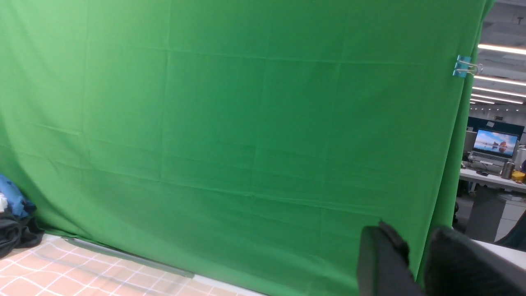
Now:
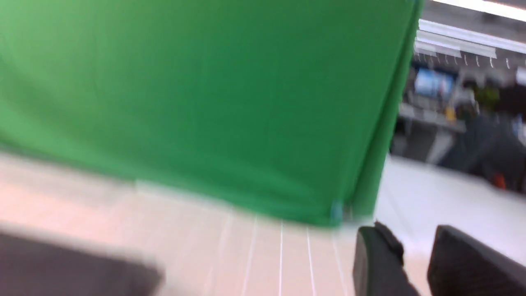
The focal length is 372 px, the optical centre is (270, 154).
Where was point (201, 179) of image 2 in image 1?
[257, 269]
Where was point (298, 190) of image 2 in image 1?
[357, 282]
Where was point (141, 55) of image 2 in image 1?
[201, 153]
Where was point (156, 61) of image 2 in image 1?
[215, 158]
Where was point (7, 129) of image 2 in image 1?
[83, 222]
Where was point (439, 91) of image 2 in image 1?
[502, 148]
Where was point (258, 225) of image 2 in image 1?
out of view
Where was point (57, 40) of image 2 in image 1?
[130, 143]
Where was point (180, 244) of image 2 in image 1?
out of view
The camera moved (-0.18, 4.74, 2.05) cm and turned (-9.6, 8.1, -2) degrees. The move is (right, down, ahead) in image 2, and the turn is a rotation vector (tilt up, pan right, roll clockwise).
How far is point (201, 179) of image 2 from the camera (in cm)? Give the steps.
In image 1: (257, 269)
Lens distortion: small
Corrected for the turn = (257, 269) rotated by (9.6, -8.1, 2) degrees = (202, 203)
Shift in y = 203 - 179 = 24 px
Pixels from centre = 203 - 154 = 49 px
Depth = (focal length * move down - pixels from centre * move ahead) / shift = (372 * 4.74 - 49 * 2.05) / 24 = (1763.28 - 100.45) / 24 = 1662.83 / 24 = 69.3 cm
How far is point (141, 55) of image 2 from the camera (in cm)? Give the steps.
In image 1: (201, 153)
Lens distortion: small
Corrected for the turn = (201, 153) rotated by (9.6, -8.1, 2) degrees = (144, 85)
Shift in y = 85 - 55 = 30 px
Pixels from centre = 85 - 154 = -69 px
Depth = (focal length * move down - pixels from centre * move ahead) / shift = (372 * 4.74 - (-69) * 2.05) / 30 = (1763.28 - (-141.45)) / 30 = 1904.73 / 30 = 63.5 cm
